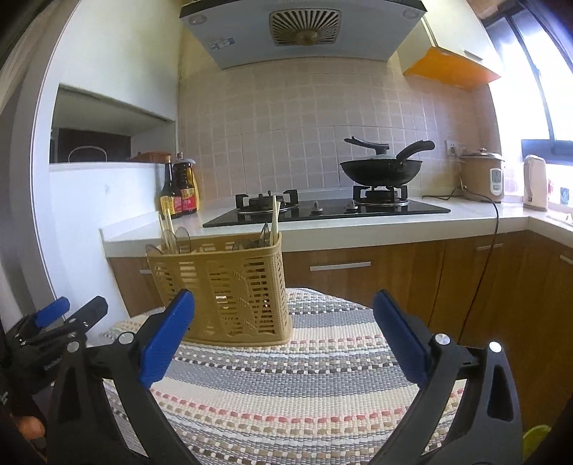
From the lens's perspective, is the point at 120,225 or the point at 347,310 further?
the point at 120,225

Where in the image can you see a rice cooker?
(483,175)

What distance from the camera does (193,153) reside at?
102.7 cm

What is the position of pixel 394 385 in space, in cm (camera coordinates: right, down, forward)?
(12.2, 16.9, 18.0)

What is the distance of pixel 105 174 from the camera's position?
1.751 feet

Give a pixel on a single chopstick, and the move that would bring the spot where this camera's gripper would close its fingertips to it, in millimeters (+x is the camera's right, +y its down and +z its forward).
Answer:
(274, 218), offset (-15, -58, 172)

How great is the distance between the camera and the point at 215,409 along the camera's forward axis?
176 mm

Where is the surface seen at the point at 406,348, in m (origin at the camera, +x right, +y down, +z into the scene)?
(0.048, 0.045, 0.069)

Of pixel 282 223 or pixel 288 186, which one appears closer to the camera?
pixel 282 223

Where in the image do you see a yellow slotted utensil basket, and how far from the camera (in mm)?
(225, 290), 258 mm

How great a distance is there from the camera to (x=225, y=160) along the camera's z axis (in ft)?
3.379

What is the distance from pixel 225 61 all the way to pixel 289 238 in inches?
39.16

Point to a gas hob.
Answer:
[322, 207]

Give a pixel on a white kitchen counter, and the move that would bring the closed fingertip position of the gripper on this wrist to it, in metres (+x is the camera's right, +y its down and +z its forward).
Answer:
(358, 222), offset (0.167, -0.063, 0.359)

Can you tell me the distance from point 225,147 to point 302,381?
1.049 m

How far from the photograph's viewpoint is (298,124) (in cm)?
96.6

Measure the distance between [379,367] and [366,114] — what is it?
1.077 m

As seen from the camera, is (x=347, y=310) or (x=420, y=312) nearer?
(x=347, y=310)

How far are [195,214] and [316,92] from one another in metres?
0.820

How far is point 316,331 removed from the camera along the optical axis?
300 mm

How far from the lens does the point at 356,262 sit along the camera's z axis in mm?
496

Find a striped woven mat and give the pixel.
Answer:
[286, 386]

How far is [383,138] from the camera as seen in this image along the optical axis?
95.0 centimetres
